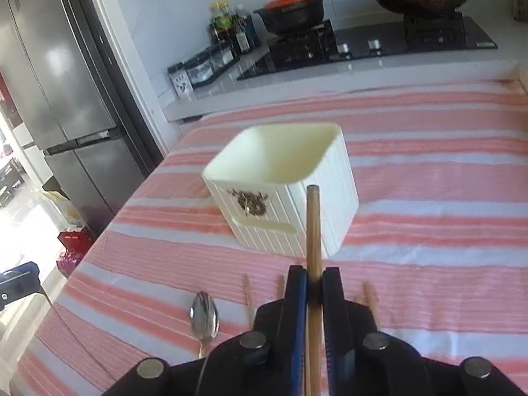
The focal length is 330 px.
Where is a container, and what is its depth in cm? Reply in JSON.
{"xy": [265, 202], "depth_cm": 37.2}
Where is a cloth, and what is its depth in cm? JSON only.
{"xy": [477, 241], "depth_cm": 36.0}
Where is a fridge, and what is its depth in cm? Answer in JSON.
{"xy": [55, 127], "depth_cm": 112.9}
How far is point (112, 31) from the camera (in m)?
0.758
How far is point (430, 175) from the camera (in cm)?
47.5
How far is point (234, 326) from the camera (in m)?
0.360
